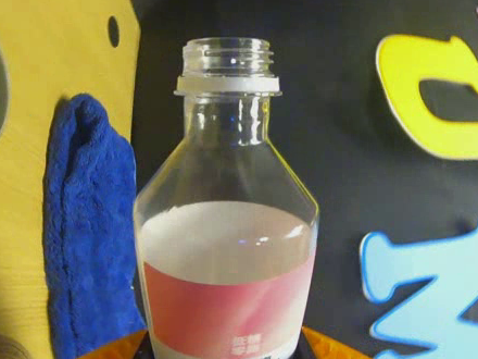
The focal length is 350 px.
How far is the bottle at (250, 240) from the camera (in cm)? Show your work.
Real span ≈ 5.1 cm
Endpoints: (136, 240), (315, 240)
Span in the image = 315 − 136 = 179 px
Depth = focal length × real span ÷ span in the image = 350 × 5.1 ÷ 179 = 10.0 cm
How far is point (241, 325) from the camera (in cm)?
9.2
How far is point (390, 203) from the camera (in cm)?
52.1
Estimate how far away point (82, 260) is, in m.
0.276
